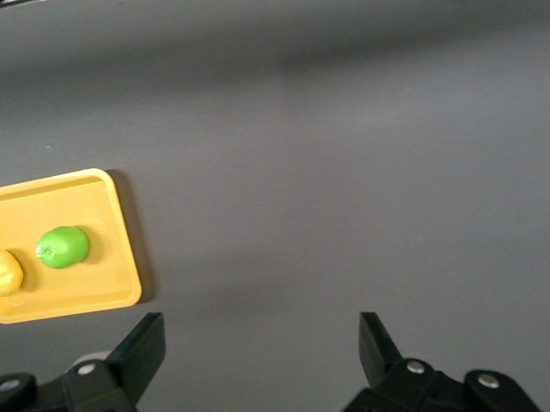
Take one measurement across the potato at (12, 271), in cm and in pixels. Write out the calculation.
Actual span ≈ 7.5 cm
Edges: (12, 254), (12, 293)
Span in the image = 293 - 254 = 39 px
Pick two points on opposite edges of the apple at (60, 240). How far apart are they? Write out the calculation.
Actual span ≈ 7.3 cm
Edges: (56, 227), (69, 266)
Span in the image = sqrt((69 - 56)^2 + (266 - 227)^2) = 41 px
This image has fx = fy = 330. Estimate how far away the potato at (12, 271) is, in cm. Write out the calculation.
Distance from the camera = focal length * actual span / span in the image = 330 * 7.5 / 39 = 63.5 cm
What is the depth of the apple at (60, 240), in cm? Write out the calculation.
Distance from the camera = focal length * actual span / span in the image = 330 * 7.3 / 41 = 58.8 cm
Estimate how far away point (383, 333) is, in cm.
12.9
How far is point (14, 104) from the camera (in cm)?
60.4
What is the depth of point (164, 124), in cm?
58.5
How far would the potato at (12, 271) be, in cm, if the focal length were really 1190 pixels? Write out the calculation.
Distance from the camera = focal length * actual span / span in the image = 1190 * 7.5 / 39 = 228.8 cm
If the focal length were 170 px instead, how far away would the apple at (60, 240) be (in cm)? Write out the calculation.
Distance from the camera = focal length * actual span / span in the image = 170 * 7.3 / 41 = 30.3 cm
